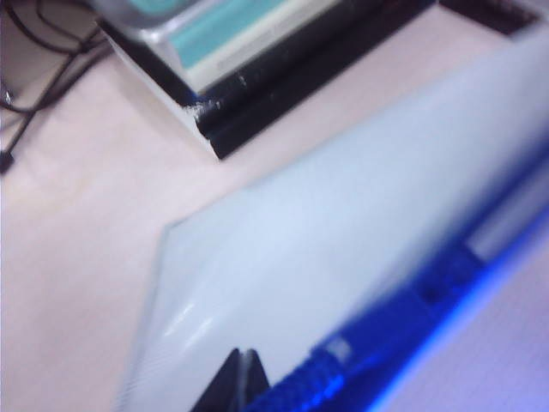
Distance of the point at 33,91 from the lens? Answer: Approximately 45.6 cm
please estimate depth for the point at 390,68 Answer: Approximately 38.0 cm
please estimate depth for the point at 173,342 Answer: Approximately 28.2 cm
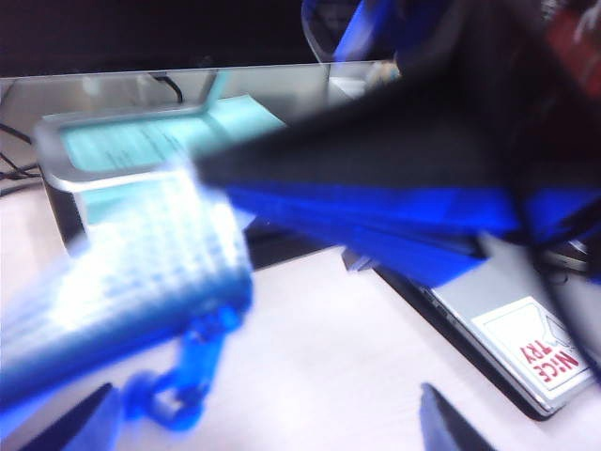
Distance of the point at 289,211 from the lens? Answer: Approximately 9.9 cm
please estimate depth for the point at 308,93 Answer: Approximately 70.8 cm
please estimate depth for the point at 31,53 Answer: Approximately 32.8 cm
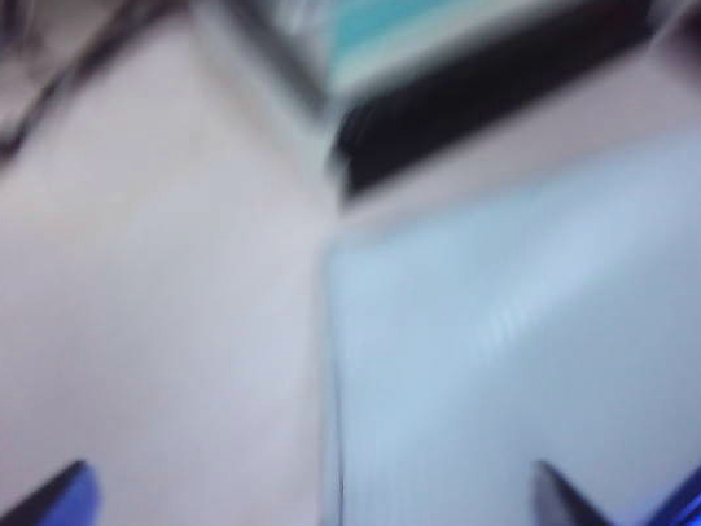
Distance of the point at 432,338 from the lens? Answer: Approximately 32.2 cm
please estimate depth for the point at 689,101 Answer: Approximately 41.0 cm
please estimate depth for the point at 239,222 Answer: Approximately 36.9 cm
